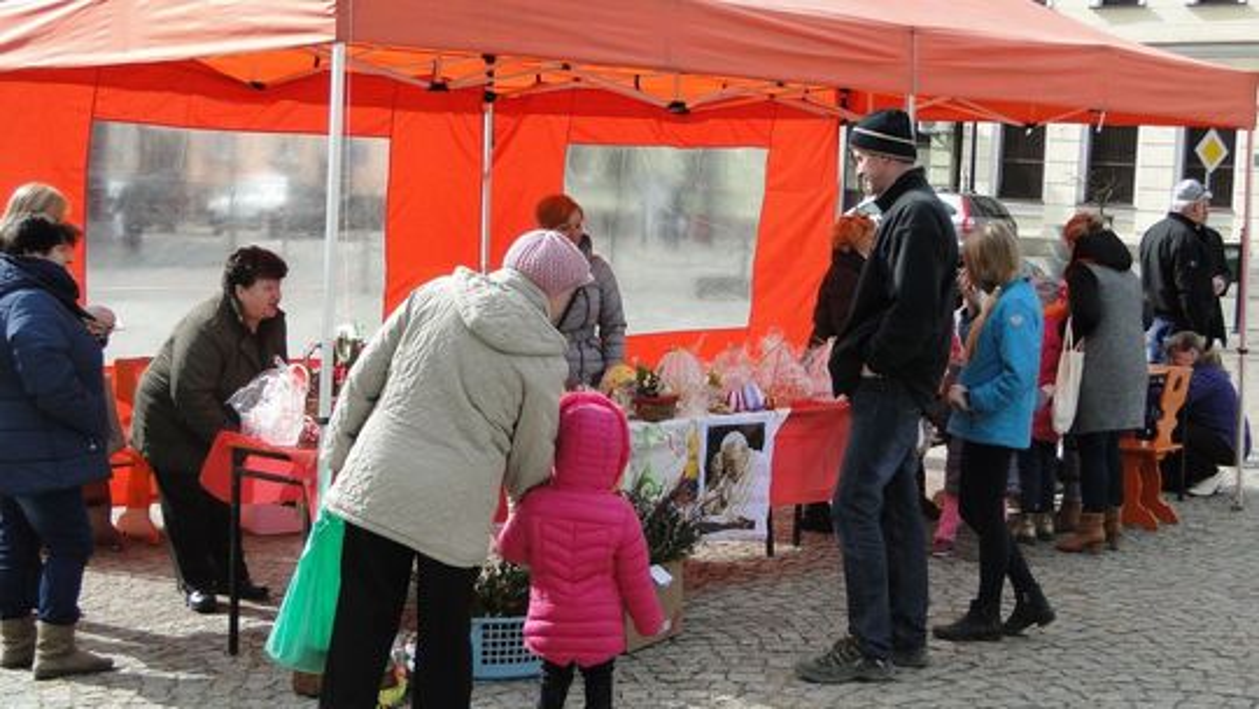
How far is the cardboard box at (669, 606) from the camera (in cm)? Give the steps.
Endpoints: (654, 566), (654, 645)
Physical span: about 29.2 cm
Span in pixels = 645 - 566 = 79 px
Focal length: about 1520 px
Depth = focal length * physical span / span in pixels = 1520 * 29.2 / 79 = 561.8 cm
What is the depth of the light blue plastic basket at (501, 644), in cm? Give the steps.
Endpoints: (472, 662), (540, 662)
Physical span: about 23.0 cm
Span in pixels = 540 - 472 = 68 px
Depth = focal length * physical span / span in pixels = 1520 * 23.0 / 68 = 514.1 cm
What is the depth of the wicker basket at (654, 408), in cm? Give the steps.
Endpoints: (631, 403), (678, 399)
Physical span: about 17.9 cm
Span in pixels = sqrt((678 - 631)^2 + (403 - 399)^2) = 47 px
Depth = focal length * physical span / span in pixels = 1520 * 17.9 / 47 = 578.9 cm
